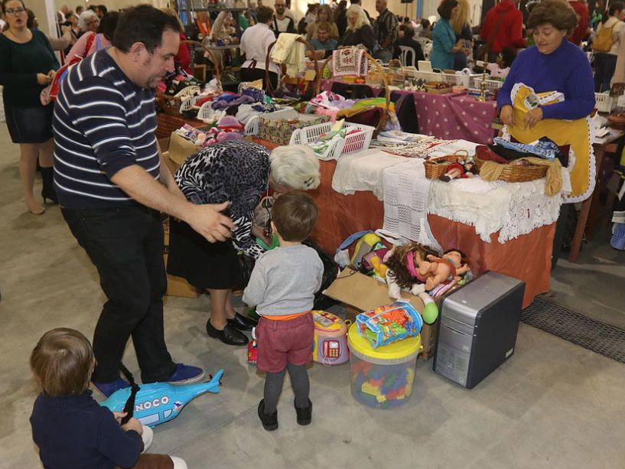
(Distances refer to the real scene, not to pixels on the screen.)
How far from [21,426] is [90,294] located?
127 centimetres

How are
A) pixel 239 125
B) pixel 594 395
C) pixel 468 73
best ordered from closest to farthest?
pixel 594 395, pixel 239 125, pixel 468 73

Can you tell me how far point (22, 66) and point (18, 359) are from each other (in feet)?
8.27

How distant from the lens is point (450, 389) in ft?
8.89

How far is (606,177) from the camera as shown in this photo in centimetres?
453

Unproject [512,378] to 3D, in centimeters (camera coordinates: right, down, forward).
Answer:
(101, 72, 278)

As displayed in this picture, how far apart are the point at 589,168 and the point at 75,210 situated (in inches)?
115

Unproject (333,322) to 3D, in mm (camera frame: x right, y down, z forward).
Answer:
(112, 460, 2880)

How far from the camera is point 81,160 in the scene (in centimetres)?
205

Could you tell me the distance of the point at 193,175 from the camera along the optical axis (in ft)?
8.34

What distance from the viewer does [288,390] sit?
271 cm

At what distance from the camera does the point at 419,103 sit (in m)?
5.10

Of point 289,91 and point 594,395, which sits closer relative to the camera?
point 594,395

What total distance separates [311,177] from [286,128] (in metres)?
1.24

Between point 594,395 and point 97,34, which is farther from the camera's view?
point 97,34

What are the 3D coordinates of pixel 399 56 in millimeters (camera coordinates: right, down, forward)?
(1294, -2648, 8148)

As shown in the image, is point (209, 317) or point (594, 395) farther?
point (209, 317)

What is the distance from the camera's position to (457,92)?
16.7 feet

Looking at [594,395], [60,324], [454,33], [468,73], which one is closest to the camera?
[594,395]

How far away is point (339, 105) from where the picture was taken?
14.3 ft

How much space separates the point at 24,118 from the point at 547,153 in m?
3.99

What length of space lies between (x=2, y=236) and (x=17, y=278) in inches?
35.1

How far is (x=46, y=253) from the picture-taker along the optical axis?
167 inches
